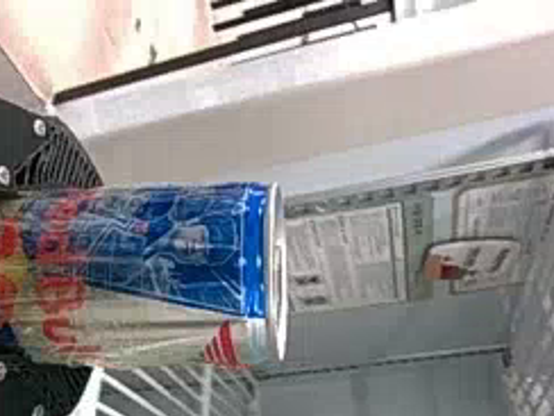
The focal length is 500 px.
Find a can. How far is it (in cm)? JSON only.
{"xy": [116, 278], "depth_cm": 13.3}
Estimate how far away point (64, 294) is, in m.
0.134
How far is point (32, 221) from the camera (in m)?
0.140
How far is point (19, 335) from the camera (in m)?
0.139
